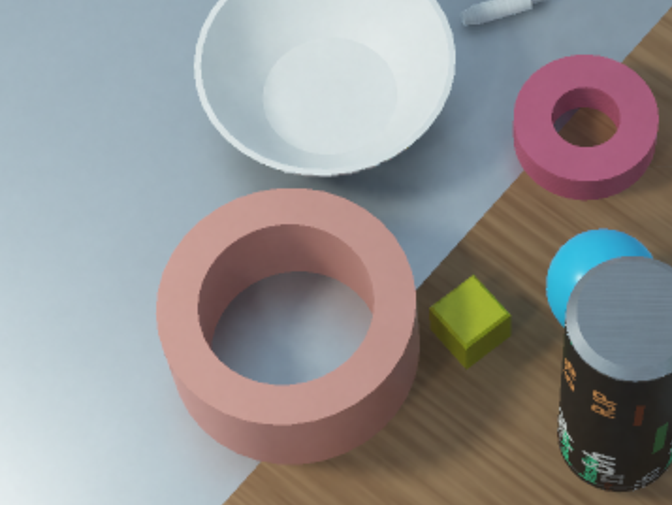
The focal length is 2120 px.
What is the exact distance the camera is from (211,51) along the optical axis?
997 mm

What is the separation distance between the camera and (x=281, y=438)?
2.975 feet

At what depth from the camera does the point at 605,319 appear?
809 mm

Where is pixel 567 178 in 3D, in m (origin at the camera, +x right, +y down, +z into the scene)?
(0.106, -0.034, 0.967)

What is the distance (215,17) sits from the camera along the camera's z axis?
99.8cm

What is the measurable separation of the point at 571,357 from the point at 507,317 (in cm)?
11.2

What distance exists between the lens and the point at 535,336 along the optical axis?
0.954 meters

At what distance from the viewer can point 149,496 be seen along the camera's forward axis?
93.5cm

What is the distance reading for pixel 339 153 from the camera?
0.998 meters

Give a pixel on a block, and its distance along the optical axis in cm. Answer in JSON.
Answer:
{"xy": [469, 321], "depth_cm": 93.1}

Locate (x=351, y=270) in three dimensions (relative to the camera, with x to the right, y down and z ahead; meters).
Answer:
(0.007, 0.008, 0.950)

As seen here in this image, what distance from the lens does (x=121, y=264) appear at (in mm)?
985
